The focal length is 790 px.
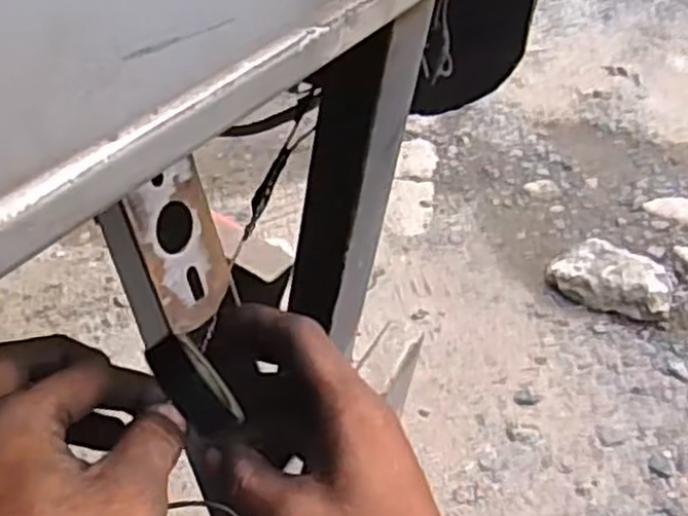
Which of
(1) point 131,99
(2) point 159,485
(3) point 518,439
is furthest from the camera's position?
(3) point 518,439

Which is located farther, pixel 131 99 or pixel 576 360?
pixel 576 360

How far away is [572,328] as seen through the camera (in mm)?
1344

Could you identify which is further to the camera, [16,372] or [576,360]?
[576,360]

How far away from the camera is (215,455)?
360mm

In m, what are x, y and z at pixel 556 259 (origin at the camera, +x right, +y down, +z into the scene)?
(0.377, 0.003, 1.434)

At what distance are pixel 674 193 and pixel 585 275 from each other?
45.9 cm

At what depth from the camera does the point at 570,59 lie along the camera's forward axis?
229.2 centimetres

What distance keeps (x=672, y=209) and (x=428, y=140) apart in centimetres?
53.1

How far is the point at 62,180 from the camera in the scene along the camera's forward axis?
14.4cm

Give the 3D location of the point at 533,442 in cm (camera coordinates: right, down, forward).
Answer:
(26.9, 26.4, 115.0)

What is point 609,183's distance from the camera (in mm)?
1721

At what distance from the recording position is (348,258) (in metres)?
0.405

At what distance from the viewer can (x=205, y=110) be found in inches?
6.91

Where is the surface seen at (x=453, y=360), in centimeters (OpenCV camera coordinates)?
(17.3, 16.3, 127.3)

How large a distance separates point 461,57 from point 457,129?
4.655 feet

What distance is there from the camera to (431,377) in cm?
124.2

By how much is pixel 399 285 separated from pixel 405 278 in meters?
0.025

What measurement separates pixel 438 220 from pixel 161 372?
4.333 ft

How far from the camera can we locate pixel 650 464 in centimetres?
112.5

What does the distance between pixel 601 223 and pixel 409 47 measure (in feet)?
4.320

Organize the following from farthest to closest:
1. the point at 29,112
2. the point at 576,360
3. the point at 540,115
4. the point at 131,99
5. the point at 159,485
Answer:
the point at 540,115, the point at 576,360, the point at 159,485, the point at 131,99, the point at 29,112

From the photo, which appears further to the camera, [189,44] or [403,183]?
[403,183]
